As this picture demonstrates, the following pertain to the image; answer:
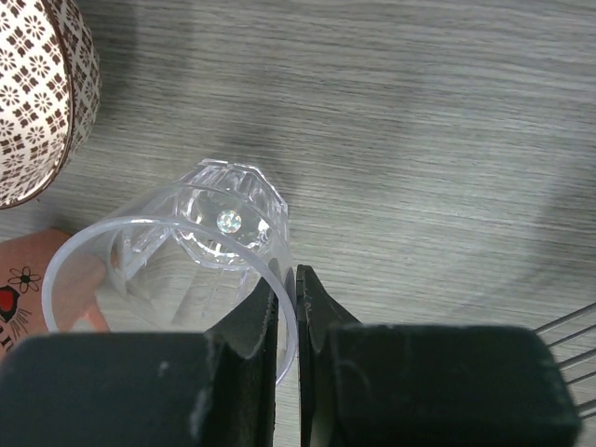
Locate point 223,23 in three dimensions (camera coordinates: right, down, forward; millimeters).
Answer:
(-34, -92, 165)

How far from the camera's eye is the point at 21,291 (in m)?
0.172

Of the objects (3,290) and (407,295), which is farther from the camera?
(407,295)

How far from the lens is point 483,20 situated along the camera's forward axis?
0.152 metres

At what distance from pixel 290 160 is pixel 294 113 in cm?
2.4

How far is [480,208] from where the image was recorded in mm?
186

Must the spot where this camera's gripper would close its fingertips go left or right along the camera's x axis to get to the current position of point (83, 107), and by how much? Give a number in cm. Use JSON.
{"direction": "left", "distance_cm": 7.9}

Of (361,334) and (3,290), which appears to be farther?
(3,290)

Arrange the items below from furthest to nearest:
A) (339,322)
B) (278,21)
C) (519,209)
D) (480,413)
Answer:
(519,209), (278,21), (339,322), (480,413)

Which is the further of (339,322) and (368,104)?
(368,104)

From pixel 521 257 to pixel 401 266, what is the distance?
6.2 centimetres

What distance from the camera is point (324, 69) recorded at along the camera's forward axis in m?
0.168

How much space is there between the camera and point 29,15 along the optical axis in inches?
6.47

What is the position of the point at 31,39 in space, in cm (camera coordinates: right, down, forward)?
(-12.5, -8.7, 16.9)

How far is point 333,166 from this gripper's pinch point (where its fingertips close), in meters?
0.065

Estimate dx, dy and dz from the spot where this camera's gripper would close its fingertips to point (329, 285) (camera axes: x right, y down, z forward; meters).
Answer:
(0.021, 0.017, 0.068)

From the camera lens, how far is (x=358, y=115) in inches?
6.87

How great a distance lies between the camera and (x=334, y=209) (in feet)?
0.644

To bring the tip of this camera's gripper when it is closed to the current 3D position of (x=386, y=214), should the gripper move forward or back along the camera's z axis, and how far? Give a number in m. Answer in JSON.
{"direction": "forward", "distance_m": 0.044}

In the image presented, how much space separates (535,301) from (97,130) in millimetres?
259

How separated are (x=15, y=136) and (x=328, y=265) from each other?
6.89 inches

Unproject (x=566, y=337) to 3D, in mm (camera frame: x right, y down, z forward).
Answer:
(156, 65, 210)

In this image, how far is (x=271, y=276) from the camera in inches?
4.72

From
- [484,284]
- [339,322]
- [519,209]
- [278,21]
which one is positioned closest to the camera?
[339,322]

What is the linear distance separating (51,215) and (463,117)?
0.238 m

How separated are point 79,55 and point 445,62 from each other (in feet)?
0.484

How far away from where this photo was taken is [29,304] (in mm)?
172
